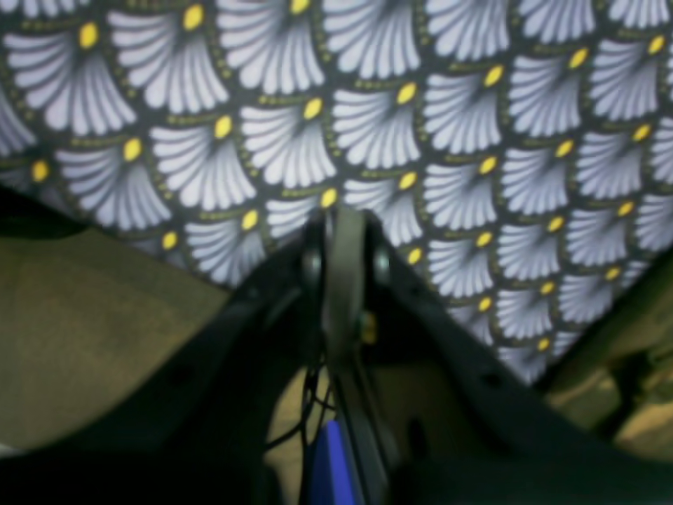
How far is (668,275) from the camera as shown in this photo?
5.78 inches

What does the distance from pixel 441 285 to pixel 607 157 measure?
70mm

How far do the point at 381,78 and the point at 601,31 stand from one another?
2.70 inches

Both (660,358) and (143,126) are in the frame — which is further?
(660,358)

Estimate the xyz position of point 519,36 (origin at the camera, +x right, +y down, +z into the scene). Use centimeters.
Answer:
(5.4, -6.4, 11.2)

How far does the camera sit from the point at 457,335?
0.238ft

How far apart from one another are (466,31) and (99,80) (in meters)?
0.10

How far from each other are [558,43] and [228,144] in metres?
0.10

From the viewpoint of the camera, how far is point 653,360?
0.495 ft

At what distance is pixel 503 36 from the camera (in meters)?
0.11

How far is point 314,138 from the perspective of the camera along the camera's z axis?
11.6 centimetres

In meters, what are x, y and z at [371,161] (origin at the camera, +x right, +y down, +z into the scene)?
(0.011, -0.029, 0.120)

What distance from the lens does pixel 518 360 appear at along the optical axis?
15.6cm

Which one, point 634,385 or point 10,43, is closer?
point 10,43

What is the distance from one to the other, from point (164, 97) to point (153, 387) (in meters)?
0.08

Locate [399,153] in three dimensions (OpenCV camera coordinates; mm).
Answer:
(20, -31, 120)

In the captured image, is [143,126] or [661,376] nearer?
[143,126]

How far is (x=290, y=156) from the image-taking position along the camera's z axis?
0.12 metres

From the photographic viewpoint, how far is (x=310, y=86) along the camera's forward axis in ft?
0.36

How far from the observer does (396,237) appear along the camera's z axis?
5.11 inches

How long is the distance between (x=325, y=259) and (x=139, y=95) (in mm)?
70
